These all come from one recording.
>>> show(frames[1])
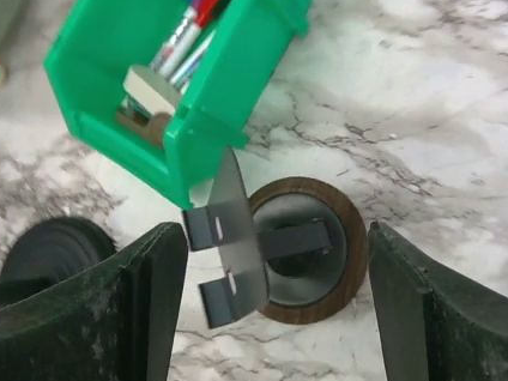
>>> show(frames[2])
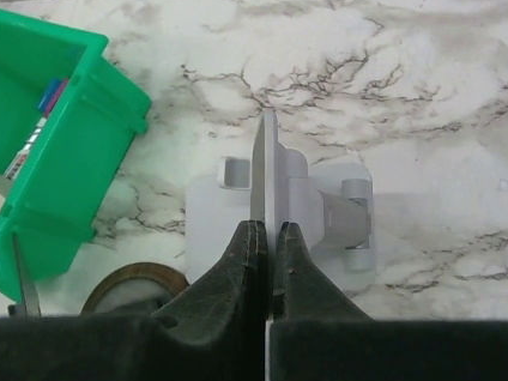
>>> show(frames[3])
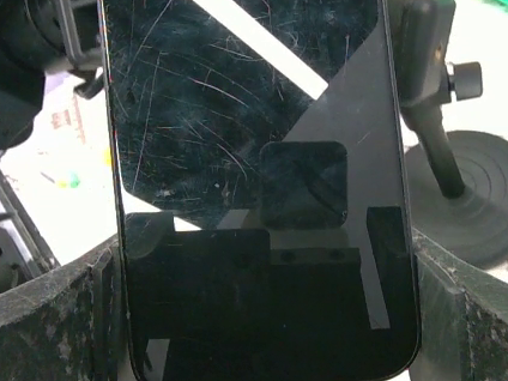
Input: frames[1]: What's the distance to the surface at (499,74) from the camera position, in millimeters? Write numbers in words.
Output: Two hundred seventy millimetres.
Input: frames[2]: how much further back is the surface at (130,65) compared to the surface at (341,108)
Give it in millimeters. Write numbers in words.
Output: Seventy-five millimetres.
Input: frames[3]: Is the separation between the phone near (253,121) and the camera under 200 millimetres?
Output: Yes.
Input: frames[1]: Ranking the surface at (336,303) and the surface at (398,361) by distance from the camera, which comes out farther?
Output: The surface at (336,303).
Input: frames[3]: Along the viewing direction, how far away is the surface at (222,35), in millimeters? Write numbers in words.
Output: One hundred two millimetres.
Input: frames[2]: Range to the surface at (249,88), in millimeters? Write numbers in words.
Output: Three hundred fifty-three millimetres.
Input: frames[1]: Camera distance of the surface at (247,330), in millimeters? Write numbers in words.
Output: Three hundred fourteen millimetres.
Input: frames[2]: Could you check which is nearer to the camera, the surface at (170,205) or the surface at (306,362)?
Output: The surface at (306,362).
